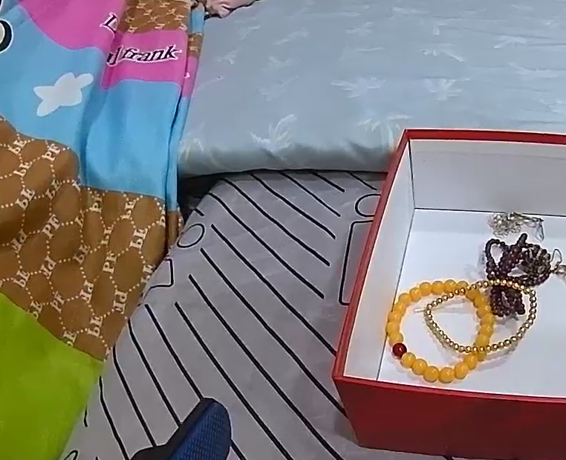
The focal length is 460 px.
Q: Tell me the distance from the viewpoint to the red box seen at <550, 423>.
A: 13.4 cm.
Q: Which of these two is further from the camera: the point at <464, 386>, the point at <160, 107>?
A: The point at <160, 107>.
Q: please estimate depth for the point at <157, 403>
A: 24.6 cm.
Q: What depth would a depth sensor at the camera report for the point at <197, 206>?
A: 39.9 cm.
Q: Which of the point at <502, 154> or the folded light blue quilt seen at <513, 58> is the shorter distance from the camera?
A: The point at <502, 154>.
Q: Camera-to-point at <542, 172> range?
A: 26.0 cm.
